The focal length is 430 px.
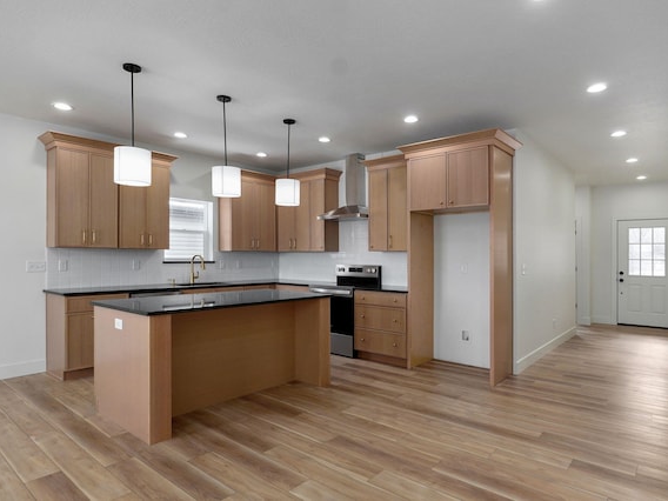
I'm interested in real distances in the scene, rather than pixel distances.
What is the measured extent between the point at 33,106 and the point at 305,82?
2.79 meters

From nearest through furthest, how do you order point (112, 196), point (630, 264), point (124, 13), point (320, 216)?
point (124, 13)
point (112, 196)
point (320, 216)
point (630, 264)

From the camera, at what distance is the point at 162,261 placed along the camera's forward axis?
5.88m

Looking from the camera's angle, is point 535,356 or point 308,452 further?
point 535,356

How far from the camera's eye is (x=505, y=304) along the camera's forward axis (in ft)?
15.0

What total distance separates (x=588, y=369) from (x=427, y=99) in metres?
3.58

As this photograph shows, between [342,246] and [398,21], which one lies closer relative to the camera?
[398,21]

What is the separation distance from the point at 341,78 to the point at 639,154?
4.72 metres

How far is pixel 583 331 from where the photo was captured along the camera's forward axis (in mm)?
7542

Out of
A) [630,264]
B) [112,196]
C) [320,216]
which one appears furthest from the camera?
[630,264]

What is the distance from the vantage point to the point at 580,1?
2.39 metres

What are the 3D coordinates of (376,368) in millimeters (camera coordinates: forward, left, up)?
(4992, -497, -1361)

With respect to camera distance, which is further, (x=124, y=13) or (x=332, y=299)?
(x=332, y=299)

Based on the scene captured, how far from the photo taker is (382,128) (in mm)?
4889

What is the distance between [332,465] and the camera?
2691 mm

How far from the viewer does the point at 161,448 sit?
9.64ft

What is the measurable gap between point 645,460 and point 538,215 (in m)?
3.26

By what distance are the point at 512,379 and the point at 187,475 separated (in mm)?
3396

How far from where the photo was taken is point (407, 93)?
382 cm

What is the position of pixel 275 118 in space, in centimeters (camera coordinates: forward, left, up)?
(459, 61, 139)

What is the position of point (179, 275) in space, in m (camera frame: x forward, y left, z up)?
(6.08, 2.14, -0.35)

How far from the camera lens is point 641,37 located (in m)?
2.75

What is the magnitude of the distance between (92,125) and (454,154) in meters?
4.01
